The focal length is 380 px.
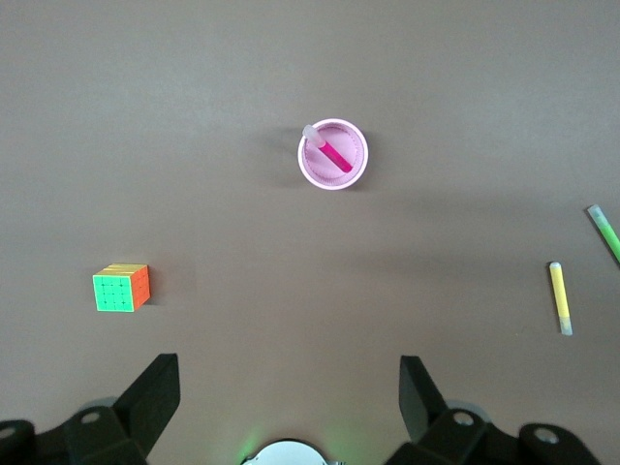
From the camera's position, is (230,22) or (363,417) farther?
(363,417)

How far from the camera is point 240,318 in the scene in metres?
0.64

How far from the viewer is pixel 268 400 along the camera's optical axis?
2.221 feet

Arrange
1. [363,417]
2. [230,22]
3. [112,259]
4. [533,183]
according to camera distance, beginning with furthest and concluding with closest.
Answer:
1. [363,417]
2. [112,259]
3. [533,183]
4. [230,22]

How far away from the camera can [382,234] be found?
1.960 feet

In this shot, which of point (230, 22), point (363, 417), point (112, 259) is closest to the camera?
point (230, 22)

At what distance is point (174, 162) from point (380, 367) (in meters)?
0.48

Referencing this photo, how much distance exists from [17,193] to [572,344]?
95.0cm

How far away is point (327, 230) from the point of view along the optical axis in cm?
59.9

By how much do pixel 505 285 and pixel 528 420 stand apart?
269mm

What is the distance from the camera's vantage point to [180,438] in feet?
2.31

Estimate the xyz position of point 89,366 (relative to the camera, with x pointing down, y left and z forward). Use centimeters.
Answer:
(23.4, 40.2, 67.1)

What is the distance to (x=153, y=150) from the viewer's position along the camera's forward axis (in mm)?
577

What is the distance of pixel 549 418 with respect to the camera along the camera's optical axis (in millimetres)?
667

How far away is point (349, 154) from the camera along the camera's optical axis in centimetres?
55.8

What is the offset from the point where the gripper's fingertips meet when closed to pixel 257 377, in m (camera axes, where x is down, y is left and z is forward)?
(0.188, 0.088, 0.502)

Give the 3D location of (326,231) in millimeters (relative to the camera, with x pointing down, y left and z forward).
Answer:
(-9, -23, 599)

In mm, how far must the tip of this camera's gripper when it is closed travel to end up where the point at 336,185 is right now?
364

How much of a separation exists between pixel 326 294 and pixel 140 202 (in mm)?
334

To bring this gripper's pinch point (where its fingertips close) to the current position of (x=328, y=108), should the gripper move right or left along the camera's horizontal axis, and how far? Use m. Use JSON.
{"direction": "right", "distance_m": 0.034}

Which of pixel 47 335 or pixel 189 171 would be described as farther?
pixel 47 335

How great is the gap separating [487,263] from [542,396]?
0.27 meters

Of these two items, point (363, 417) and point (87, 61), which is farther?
point (363, 417)

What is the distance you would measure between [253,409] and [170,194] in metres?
0.41

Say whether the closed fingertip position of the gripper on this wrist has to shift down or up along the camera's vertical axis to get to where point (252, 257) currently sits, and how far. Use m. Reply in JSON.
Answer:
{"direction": "up", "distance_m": 0.029}

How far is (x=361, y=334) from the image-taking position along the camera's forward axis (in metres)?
0.64

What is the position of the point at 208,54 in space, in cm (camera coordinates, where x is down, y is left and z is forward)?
(-26.4, 15.1, 54.2)
